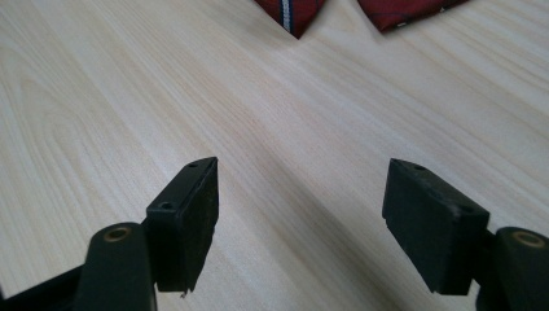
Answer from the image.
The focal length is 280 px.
- camera to the surface at column 424, row 223 distance pls
No need to be exact.
- 77 mm
- Estimate the true distance between the surface at column 394, row 91 and the surface at column 487, row 204. No need to be exact.
- 66 mm
- What's the camera depth reading for the surface at column 145, row 134? No need to be exact.
- 162 mm
- What depth would a depth sensor at the camera report for the surface at column 487, row 204? No need to be exact.
- 121 mm
- Which object lies further away from the lens, the surface at column 466, row 245 or the surface at column 394, row 91?
- The surface at column 394, row 91
- what depth is the surface at column 301, row 73 at
No need to be exact.
- 155 mm
- What's the distance to the surface at column 453, row 245 from the camera position? No need to be exact.
- 67 mm
